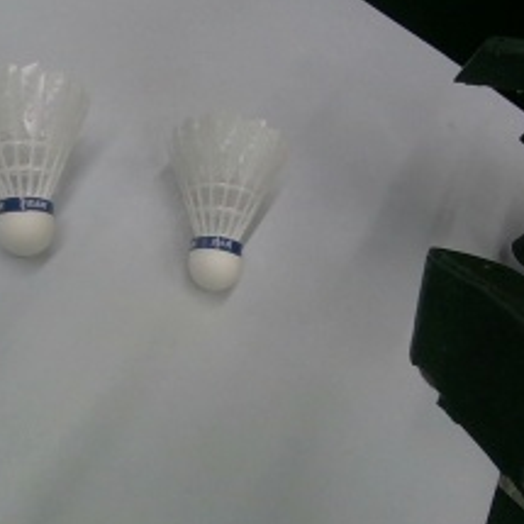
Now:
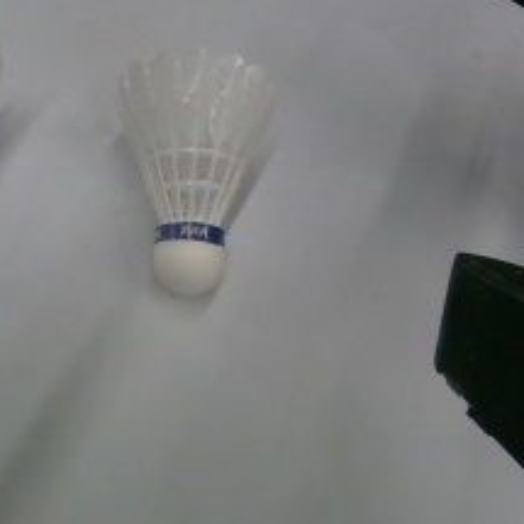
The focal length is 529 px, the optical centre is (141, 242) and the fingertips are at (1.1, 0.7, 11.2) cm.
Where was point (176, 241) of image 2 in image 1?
[206, 250]
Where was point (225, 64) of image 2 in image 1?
[253, 126]
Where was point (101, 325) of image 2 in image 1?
[144, 308]
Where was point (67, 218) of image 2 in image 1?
[125, 226]
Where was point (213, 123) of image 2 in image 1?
[241, 167]
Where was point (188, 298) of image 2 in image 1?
[212, 293]
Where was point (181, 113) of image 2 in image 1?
[218, 158]
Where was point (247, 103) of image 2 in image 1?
[266, 155]
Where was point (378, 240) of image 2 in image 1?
[360, 265]
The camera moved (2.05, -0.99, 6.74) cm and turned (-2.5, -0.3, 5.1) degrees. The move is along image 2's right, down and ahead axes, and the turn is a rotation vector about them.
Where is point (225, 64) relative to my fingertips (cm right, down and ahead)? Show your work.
Match in image 1: (253, 126)
Lens distortion: small
Corrected for the turn = (253, 126) rotated by (2.5, 0.3, -5.1) degrees = (245, 92)
Parallax in y = 92 - 64 = 28 px
Pixels from centre = 92 - 242 = -150 px
Depth = (focal length * move down - pixels from centre * move ahead) / parallax = (529 * (-0.99) - (-150) * 6.74) / 28 = (-523.71 - (-1011)) / 28 = 487.29 / 28 = 17.4 cm
Right of the camera = (x - centre x) * depth / focal length = (225 - 141) * 17.4 / 529 = 2.8 cm
Down from the camera = (y - centre y) * depth / focal length = (64 - 242) * 17.4 / 529 = -5.9 cm
From the fingertips = (right, down, depth) - fingertips = (2.8, -5.9, 17.4) - (1.1, 0.7, 11.2) = (1.7, -6.6, 6.2) cm
Is that point where the fingertips would close? no
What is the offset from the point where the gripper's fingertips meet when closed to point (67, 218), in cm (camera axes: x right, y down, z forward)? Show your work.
Match in image 1: (125, 226)
Lens distortion: small
Corrected for the turn = (125, 226) rotated by (2.5, 0.3, -5.1) degrees = (125, 204)
Parallax in x = 125 - 67 = 58 px
Pixels from centre = 125 - 141 = -16 px
Depth = (focal length * move right - pixels from centre * move ahead) / parallax = (529 * 2.05 - (-16) * 6.74) / 58 = (1084.45 - (-107.84)) / 58 = 1192.29 / 58 = 20.6 cm
Right of the camera = (x - centre x) * depth / focal length = (67 - 141) * 20.6 / 529 = -2.9 cm
Down from the camera = (y - centre y) * depth / focal length = (218 - 242) * 20.6 / 529 = -0.9 cm
From the fingertips = (right, down, depth) - fingertips = (-2.9, -0.9, 20.6) - (1.1, 0.7, 11.2) = (-4.0, -1.6, 9.4) cm
Is that point where the fingertips would close? no
